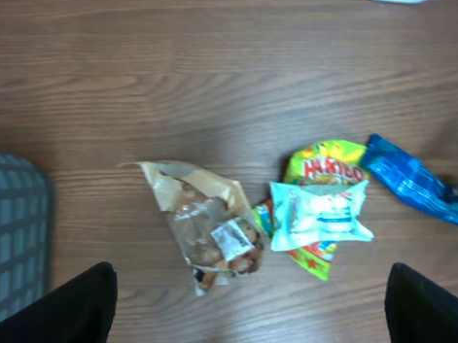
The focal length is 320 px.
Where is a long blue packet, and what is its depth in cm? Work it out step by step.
Position in the image: (396, 168)
Opposite edges: (411, 206), (434, 175)
Span in pixels = sqrt((434 - 411)**2 + (206 - 175)**2) = 39 px
Real span ~ 4.9 cm
Depth = focal length * real span / span in pixels = 320 * 4.9 / 39 = 40.2 cm
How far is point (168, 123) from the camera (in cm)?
42.0
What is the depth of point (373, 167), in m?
0.40
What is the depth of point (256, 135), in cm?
42.4
